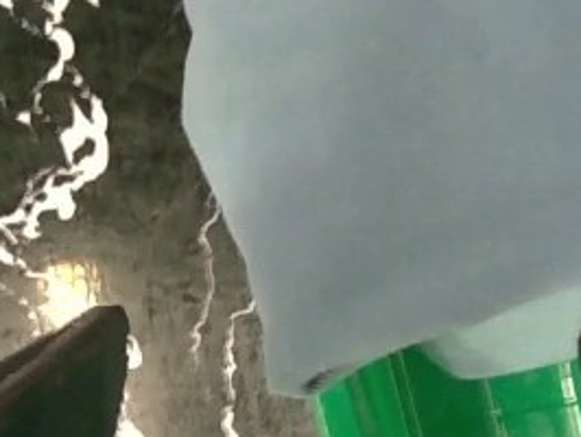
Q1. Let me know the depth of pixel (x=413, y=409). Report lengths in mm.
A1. About 289 millimetres from the camera.

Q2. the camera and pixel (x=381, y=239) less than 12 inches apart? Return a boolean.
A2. true

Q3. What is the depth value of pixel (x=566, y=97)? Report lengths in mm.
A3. The camera is 163 millimetres from pixel (x=566, y=97).

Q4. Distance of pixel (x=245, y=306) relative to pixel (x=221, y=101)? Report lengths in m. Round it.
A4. Somewhere around 0.13 metres.

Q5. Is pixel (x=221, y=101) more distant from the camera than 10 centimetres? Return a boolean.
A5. true

